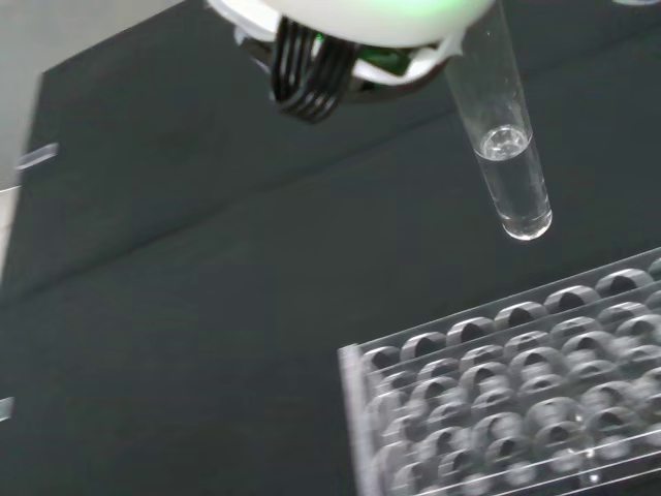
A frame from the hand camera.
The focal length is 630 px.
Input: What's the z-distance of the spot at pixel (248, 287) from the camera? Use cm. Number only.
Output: 46.6
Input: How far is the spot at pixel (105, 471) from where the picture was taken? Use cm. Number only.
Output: 42.9
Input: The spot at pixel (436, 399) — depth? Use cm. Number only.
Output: 36.7
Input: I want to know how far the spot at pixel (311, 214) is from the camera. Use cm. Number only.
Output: 48.1
